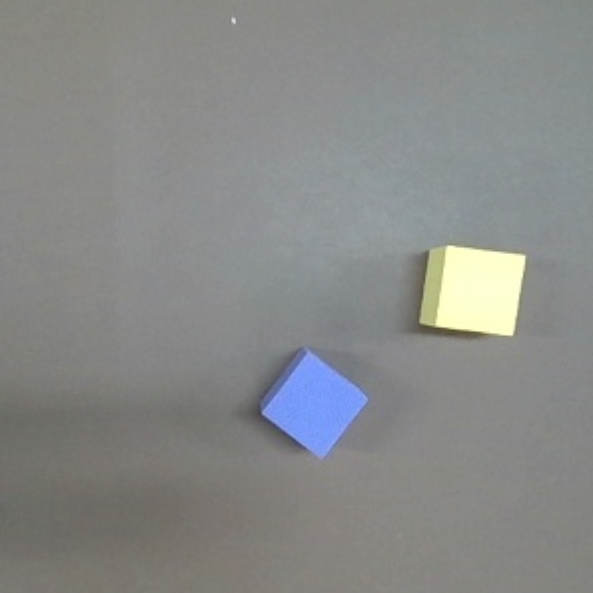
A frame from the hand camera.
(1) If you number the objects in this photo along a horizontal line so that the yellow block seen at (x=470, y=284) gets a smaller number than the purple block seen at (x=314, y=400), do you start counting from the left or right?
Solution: right
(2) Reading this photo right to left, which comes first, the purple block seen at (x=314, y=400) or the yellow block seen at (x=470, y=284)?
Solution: the yellow block
